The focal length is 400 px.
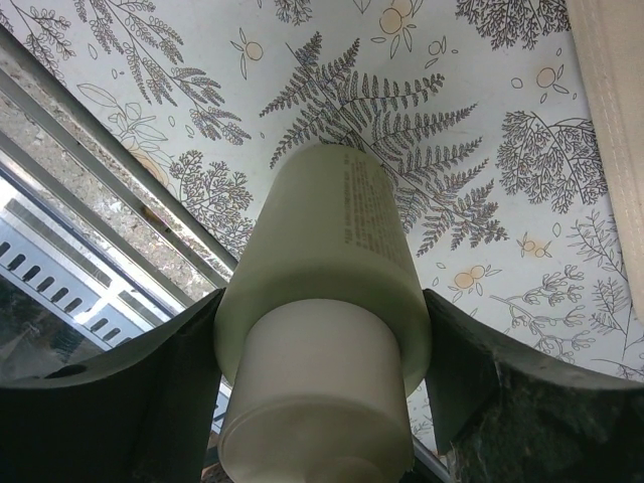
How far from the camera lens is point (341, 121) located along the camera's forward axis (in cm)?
20.6

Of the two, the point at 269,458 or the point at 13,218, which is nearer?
the point at 269,458

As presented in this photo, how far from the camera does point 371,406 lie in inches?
3.29

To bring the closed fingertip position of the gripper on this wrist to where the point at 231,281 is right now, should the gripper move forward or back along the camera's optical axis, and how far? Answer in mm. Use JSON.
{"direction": "back", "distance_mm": 31}

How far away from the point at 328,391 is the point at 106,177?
0.204 metres

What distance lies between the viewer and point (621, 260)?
0.239 metres

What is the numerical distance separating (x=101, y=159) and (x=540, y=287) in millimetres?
277

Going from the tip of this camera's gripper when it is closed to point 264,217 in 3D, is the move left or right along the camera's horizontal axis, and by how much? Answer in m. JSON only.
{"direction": "left", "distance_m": 0.023}

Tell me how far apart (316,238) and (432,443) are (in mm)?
290

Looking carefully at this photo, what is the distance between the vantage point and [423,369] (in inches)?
4.74

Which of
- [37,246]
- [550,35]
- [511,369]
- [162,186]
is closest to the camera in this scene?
[511,369]

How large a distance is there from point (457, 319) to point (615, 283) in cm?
20.2

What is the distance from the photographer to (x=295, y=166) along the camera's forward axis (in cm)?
19.1

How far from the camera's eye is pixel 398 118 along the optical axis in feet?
0.668

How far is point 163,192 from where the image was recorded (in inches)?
9.05

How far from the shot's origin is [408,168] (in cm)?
21.6

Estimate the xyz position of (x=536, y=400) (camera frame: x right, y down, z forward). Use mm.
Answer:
(34, 25, 64)

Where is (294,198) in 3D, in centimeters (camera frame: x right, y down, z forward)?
(-1.2, -1.8, 14.9)

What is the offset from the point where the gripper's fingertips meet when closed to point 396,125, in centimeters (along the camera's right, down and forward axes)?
(3.8, -8.2, 5.6)

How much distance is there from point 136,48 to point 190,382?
0.559ft

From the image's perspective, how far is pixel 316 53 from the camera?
0.625 ft

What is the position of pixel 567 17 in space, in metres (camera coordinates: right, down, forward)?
(0.111, -0.105, 0.179)

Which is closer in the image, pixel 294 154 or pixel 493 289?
pixel 294 154

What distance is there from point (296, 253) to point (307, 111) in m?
0.118

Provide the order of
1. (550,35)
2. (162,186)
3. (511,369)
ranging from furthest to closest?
(162,186) → (550,35) → (511,369)

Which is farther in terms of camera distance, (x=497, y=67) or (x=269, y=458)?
(x=497, y=67)

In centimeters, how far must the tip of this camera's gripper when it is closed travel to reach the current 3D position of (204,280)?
13.5
